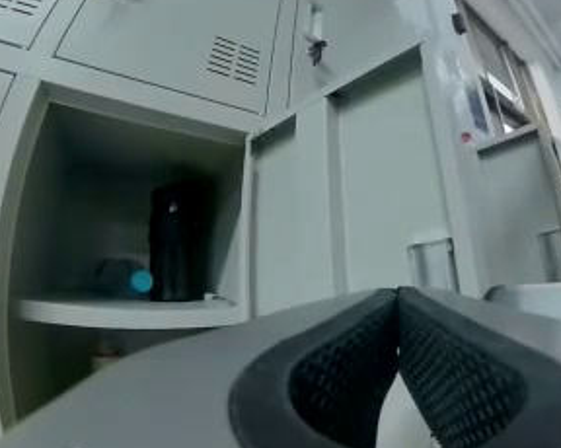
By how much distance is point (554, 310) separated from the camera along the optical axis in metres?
0.101

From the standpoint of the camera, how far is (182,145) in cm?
40.7

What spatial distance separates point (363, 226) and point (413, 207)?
4.7 centimetres

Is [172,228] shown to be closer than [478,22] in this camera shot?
Yes

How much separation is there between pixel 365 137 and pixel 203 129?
21.3 centimetres

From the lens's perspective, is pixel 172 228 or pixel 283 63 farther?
pixel 172 228

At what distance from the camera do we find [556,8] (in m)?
2.468

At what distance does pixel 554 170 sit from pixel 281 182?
35.2 cm

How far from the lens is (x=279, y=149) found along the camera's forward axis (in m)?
0.332

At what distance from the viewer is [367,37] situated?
0.500 m

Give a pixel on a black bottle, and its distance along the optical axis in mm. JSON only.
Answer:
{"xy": [176, 240], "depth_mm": 517}

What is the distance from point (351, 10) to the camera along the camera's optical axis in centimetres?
49.3

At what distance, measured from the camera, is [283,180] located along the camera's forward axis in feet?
1.058

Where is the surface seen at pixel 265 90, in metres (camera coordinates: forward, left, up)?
(0.386, 0.028, 0.178)

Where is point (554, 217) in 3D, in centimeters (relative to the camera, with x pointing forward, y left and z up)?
(27.1, -34.0, -1.2)

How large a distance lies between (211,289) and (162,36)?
398 mm

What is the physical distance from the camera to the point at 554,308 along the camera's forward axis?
0.102m

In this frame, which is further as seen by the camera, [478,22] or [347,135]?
[478,22]
